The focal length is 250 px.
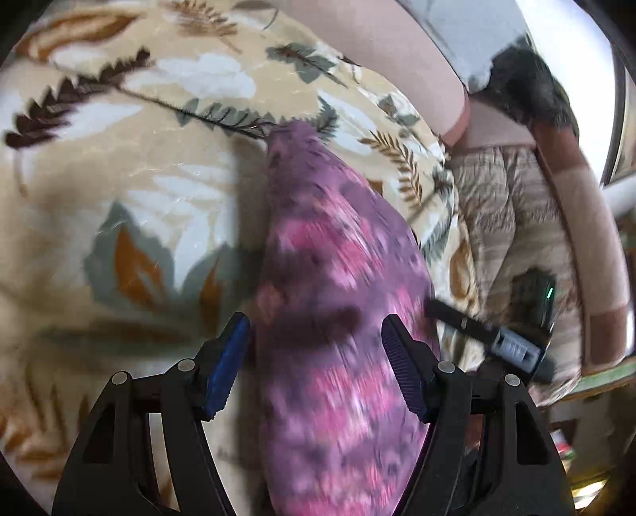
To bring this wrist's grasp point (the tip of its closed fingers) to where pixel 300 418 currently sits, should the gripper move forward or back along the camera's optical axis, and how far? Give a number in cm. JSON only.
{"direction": "back", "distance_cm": 2.5}

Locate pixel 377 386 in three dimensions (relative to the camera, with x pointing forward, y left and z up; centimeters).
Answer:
(13.2, -3.8, -7.9)

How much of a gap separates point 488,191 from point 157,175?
0.721 m

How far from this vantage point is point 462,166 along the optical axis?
57.0 cm

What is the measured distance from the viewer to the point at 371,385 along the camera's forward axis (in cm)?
13.0

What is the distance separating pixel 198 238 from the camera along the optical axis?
0.463 feet

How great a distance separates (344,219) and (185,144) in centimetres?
12.7

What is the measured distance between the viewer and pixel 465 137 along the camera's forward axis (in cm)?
58.5

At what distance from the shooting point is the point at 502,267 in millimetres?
498

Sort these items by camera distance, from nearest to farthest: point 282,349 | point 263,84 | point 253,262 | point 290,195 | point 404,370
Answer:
point 404,370 < point 282,349 < point 290,195 < point 253,262 < point 263,84

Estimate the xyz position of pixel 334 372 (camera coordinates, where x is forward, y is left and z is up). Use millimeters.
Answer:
(118, -10, -60)

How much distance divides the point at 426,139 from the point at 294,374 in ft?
1.963

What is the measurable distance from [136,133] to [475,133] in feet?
2.741

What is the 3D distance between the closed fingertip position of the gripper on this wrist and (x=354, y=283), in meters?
0.031

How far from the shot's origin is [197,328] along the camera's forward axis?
125 mm

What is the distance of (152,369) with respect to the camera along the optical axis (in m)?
0.099

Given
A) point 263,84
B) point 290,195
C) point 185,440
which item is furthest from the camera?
point 263,84

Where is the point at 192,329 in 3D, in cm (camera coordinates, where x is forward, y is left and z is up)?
(12.3, 7.0, -4.0)

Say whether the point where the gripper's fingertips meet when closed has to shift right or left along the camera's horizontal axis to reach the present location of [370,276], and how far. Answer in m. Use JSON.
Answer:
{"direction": "right", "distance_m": 0.035}

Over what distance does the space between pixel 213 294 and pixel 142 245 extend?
0.175ft

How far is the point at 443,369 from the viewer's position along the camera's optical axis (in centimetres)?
7.1

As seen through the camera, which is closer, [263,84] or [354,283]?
[354,283]

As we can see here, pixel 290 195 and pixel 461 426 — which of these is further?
pixel 290 195

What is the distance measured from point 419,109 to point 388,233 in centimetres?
47.4

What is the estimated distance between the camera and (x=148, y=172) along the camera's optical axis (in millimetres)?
125

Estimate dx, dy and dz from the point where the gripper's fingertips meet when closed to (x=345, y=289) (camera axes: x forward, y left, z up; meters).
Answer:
(0.001, -0.017, 0.018)
